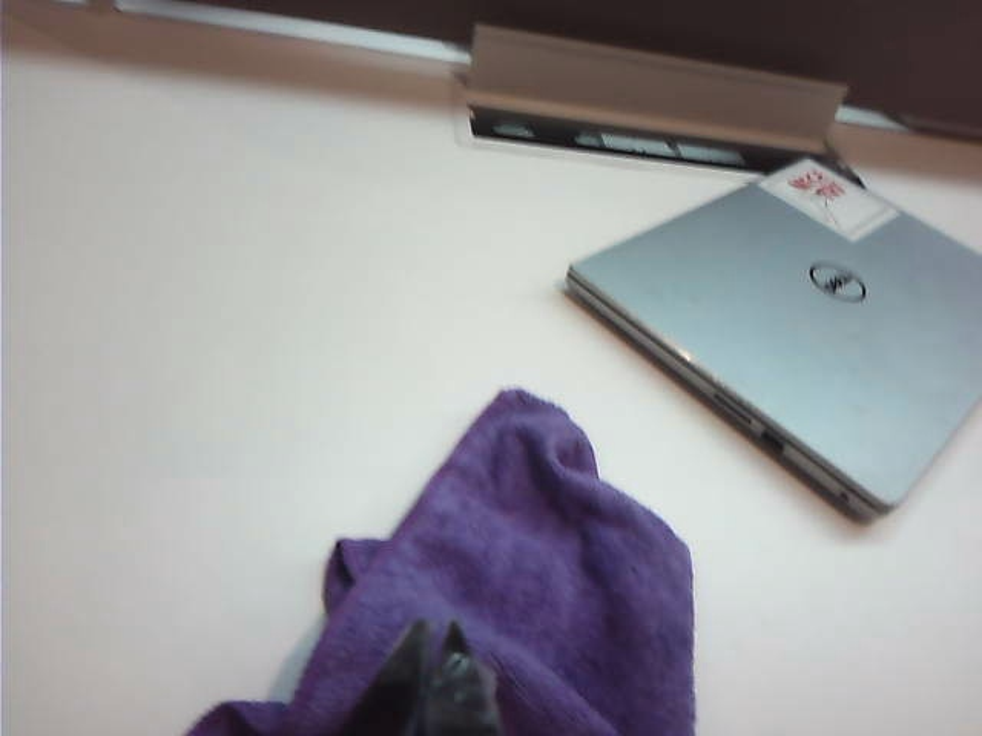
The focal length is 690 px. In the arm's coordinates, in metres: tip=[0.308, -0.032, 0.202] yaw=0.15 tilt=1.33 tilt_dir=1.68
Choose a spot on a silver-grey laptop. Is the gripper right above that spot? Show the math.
Silver-grey laptop: pixel (800, 299)
Spot straight below the gripper: below the picture
Gap right in the picture ≈ 0.232 m
Gap up in the picture ≈ 0.330 m
Picture right, in the arm's axes = (cos(yaw), sin(yaw)) = (cos(0.15), sin(0.15)) = (0.989, 0.149)
Picture up, in the arm's axes = (-sin(yaw), cos(yaw)) = (-0.149, 0.989)
Move = gap right * picture right + gap up * picture up = 0.232 * (0.989, 0.149) + 0.330 * (-0.149, 0.989) = (0.180, 0.361) m
Target = tip + move = (0.308, -0.032) + (0.180, 0.361) = (0.488, 0.329) m
Distance to move = sqrt(0.180^2 + 0.361^2) = 0.403 m
Lined up (within 0.02 m)? 0.403 >= 0.02, so no
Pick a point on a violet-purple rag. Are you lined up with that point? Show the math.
Violet-purple rag: pixel (563, 581)
Spot straight below the gripper: below the picture
Gap right in the picture ≈ 0.063 m
Gap up in the picture ≈ 0.112 m
Picture right, in the arm's axes = (cos(yaw), sin(yaw)) = (cos(0.15), sin(0.15)) = (0.989, 0.149)
Picture up, in the arm's axes = (-sin(yaw), cos(yaw)) = (-0.149, 0.989)
Move = gap right * picture right + gap up * picture up = 0.063 * (0.989, 0.149) + 0.112 * (-0.149, 0.989) = (0.046, 0.120) m
Target = tip + move = (0.308, -0.032) + (0.046, 0.120) = (0.354, 0.088) m
Distance to move = sqrt(0.046^2 + 0.120^2) = 0.129 m
Lined up (within 0.02 m)? 0.129 >= 0.02, so no
